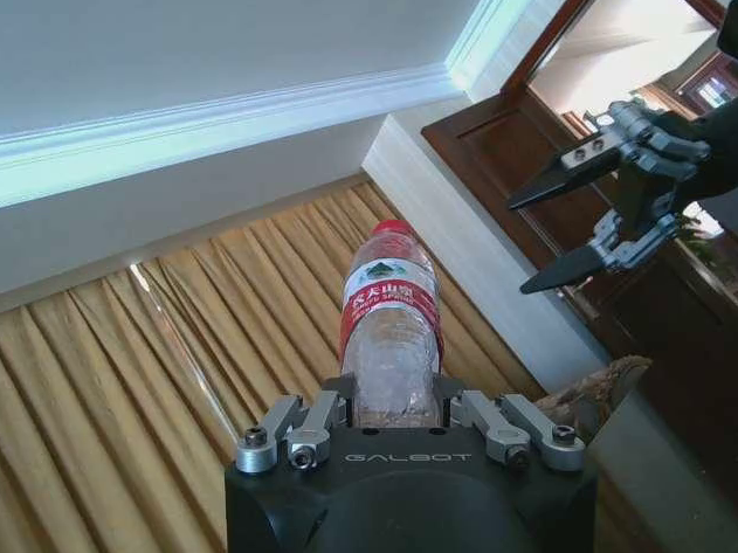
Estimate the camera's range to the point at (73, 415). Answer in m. 1.951
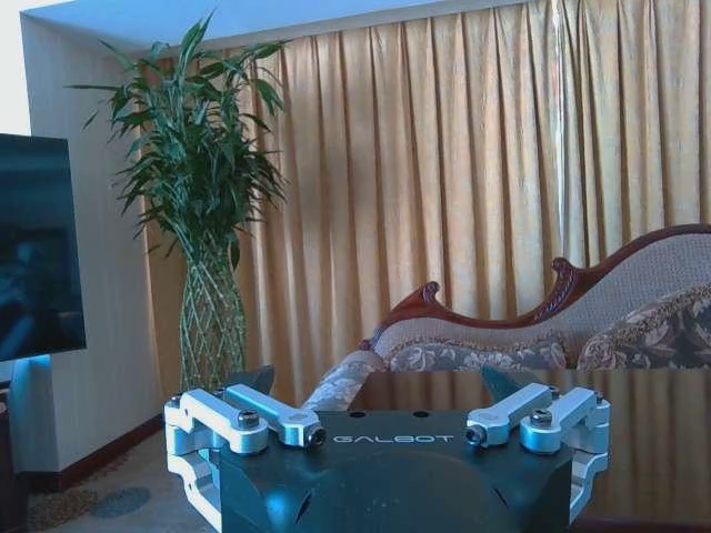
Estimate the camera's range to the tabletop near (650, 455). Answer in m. 0.473
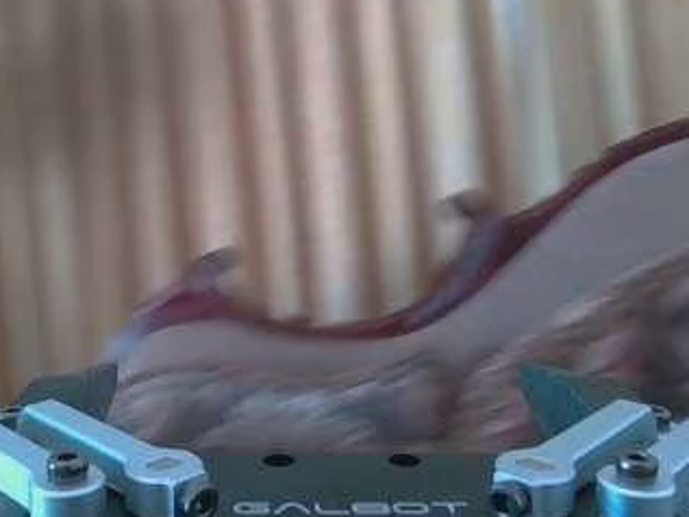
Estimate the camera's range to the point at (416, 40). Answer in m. 2.321
